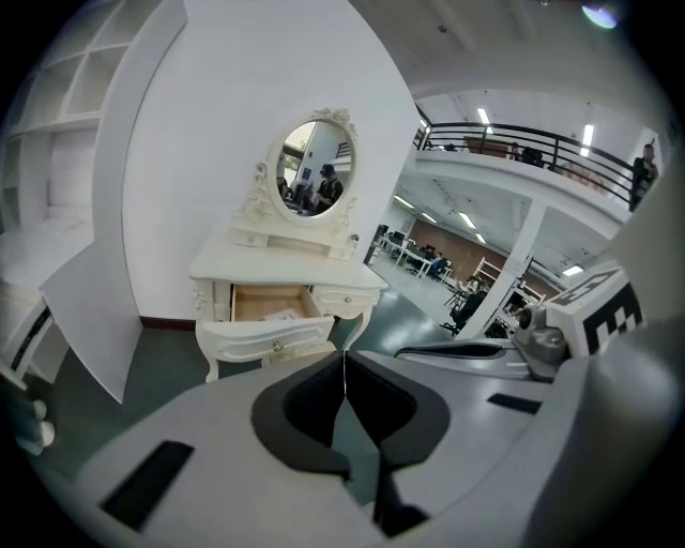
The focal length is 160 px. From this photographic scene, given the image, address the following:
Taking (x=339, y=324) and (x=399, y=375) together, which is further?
(x=339, y=324)

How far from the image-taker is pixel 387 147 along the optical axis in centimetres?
95.8

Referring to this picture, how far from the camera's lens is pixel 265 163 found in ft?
2.194

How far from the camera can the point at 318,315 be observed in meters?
0.595

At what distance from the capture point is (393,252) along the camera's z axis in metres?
5.720

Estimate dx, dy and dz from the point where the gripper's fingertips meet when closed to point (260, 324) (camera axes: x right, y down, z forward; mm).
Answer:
(-237, 89, 299)

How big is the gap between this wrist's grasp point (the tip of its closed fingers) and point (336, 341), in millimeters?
1417

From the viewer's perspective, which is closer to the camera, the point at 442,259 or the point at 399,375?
the point at 399,375

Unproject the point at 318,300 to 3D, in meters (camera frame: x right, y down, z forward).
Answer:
(-0.117, 0.126, 0.754)

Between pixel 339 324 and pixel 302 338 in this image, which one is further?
pixel 339 324

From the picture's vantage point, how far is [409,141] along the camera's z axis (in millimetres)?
1033

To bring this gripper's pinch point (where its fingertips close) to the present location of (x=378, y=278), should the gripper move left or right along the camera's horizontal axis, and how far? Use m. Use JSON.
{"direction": "right", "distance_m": 0.212}

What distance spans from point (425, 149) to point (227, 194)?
4196 mm

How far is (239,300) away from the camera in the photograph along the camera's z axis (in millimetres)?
576

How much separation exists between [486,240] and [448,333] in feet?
15.062

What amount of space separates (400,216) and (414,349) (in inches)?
231.43

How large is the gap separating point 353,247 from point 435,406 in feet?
3.657

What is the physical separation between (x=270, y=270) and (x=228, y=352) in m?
0.344

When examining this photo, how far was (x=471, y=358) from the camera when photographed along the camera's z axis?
9.5 centimetres

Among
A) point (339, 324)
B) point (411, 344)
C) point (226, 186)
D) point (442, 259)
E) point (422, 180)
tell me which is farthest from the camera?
point (442, 259)

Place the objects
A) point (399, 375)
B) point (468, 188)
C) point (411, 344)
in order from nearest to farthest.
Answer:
point (399, 375) < point (411, 344) < point (468, 188)

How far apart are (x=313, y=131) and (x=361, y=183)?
44.0 centimetres

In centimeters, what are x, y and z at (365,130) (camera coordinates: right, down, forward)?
(13.9, -89.6, 80.5)

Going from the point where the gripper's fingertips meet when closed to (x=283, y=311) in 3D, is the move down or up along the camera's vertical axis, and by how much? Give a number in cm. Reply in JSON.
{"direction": "down", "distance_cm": 9.9}

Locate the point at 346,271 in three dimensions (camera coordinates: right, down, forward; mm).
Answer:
(18, -14, 910)

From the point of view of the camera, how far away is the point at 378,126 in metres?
0.835

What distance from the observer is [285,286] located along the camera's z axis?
0.699m
